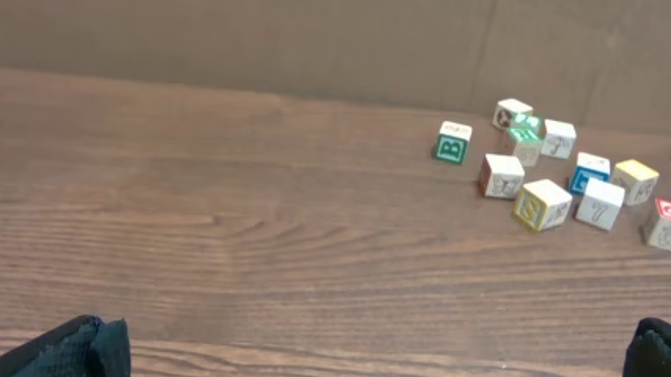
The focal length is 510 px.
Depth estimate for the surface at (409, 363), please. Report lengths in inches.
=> 11.9 in
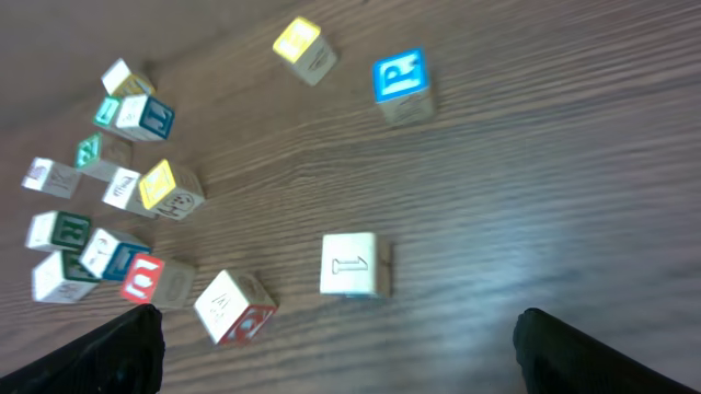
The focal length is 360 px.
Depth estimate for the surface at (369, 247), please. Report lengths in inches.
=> 7.0 in
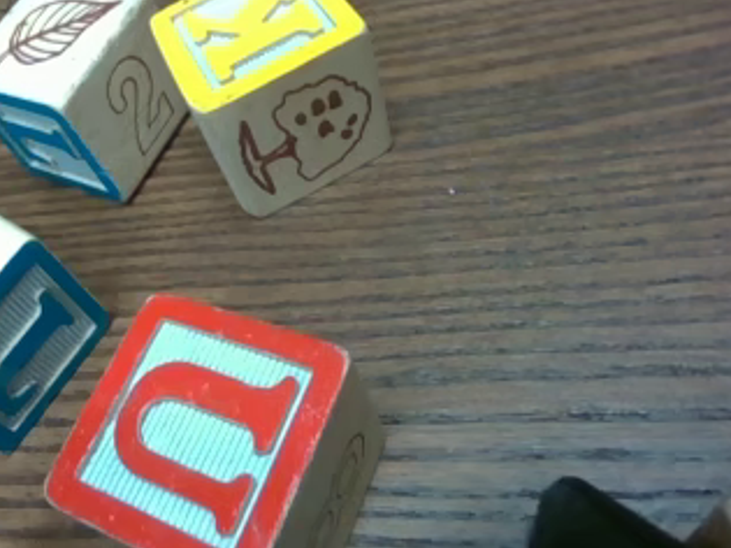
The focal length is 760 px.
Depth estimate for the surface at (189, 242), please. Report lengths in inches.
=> 5.5 in
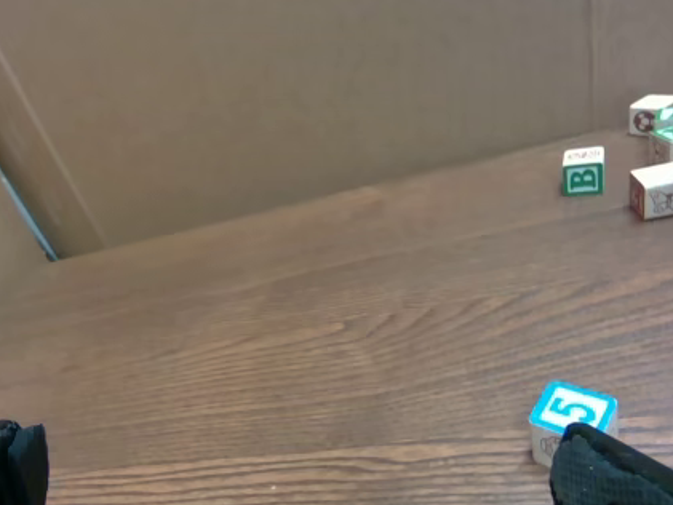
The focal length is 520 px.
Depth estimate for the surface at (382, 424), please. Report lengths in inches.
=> 12.2 in
